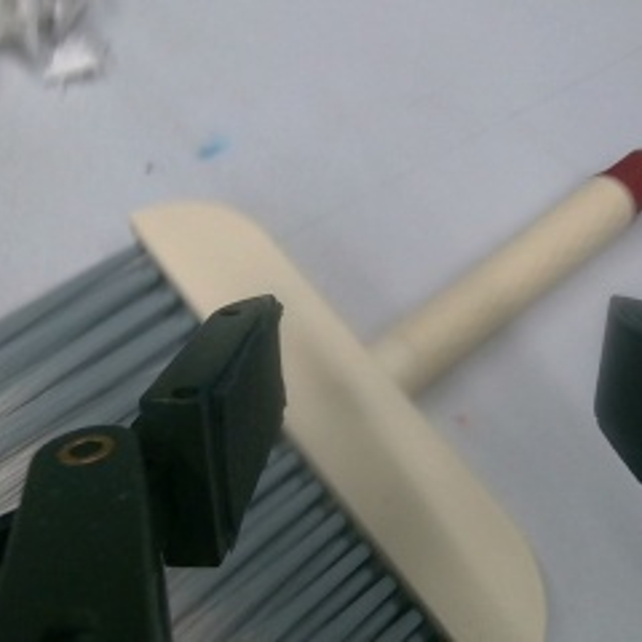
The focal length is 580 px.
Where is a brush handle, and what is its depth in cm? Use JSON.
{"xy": [477, 306], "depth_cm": 18.8}
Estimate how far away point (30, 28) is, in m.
0.209
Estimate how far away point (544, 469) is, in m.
0.176
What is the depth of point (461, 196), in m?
0.213
